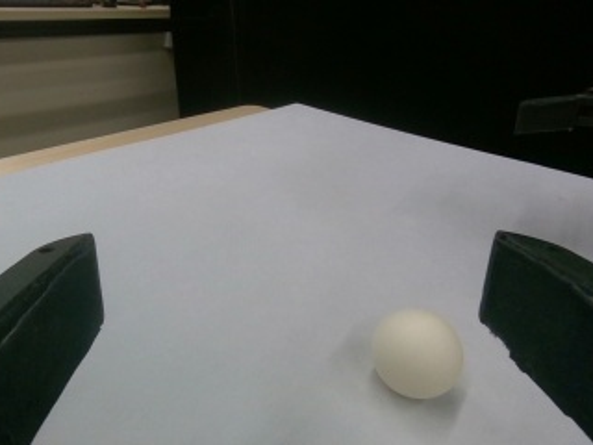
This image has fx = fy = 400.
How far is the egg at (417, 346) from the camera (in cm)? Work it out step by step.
Real size ≈ 4.0 cm
Edge pixels: (417, 308), (417, 399)
Size in pixels = 399 - 308 = 91 px
Depth = focal length × real size / size in pixels = 400 × 4.0 / 91 = 17.6 cm
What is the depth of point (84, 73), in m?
1.499
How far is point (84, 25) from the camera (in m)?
1.329
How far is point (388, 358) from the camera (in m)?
0.184
